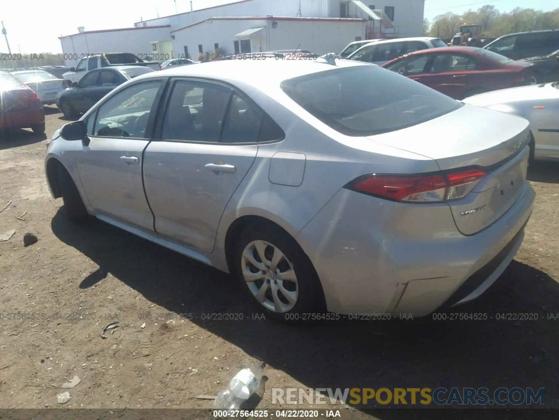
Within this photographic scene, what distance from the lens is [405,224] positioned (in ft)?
7.12

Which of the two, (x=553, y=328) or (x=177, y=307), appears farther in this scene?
(x=177, y=307)

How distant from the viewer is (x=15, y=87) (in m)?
10.3

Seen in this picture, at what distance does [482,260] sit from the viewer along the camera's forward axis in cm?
230

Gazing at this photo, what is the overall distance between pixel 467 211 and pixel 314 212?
766 millimetres

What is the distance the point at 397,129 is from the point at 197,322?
1826 millimetres

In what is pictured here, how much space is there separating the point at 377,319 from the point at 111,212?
8.36 ft

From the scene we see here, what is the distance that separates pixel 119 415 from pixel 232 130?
1.78 metres

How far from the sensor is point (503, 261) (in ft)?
8.67

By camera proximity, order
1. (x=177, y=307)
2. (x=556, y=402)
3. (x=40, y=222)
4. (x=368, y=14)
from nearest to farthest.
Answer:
(x=556, y=402) < (x=177, y=307) < (x=40, y=222) < (x=368, y=14)

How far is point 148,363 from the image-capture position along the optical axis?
8.82 ft

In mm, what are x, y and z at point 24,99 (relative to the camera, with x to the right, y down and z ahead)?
(-5788, -2513, 10031)

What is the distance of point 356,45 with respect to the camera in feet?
60.1

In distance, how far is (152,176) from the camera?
3.33 m

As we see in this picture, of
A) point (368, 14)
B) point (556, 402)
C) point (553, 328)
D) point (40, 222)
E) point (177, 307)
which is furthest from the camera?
point (368, 14)

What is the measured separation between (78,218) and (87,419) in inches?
111

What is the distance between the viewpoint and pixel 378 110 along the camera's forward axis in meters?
2.79

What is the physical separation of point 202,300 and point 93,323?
77cm

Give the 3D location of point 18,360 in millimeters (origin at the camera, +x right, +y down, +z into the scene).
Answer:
(-1656, 954, 2807)

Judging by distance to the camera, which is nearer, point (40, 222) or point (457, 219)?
point (457, 219)

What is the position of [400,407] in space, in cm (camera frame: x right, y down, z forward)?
(61, 100, 224)

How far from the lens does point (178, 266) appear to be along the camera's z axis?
12.6ft

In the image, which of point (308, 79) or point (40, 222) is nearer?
point (308, 79)
